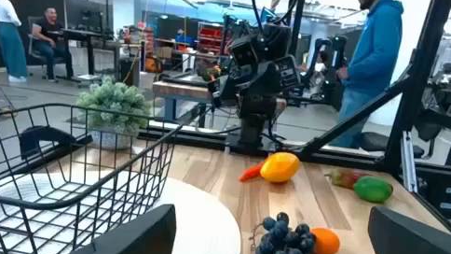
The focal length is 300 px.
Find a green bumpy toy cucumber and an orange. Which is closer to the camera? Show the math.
Green bumpy toy cucumber: at (373, 188), depth: about 58.5 cm
Orange: at (327, 246), depth: about 39.4 cm
Depths: 39.4 < 58.5
Closer: orange
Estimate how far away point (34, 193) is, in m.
0.444
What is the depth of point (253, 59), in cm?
61.5
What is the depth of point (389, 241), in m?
0.094
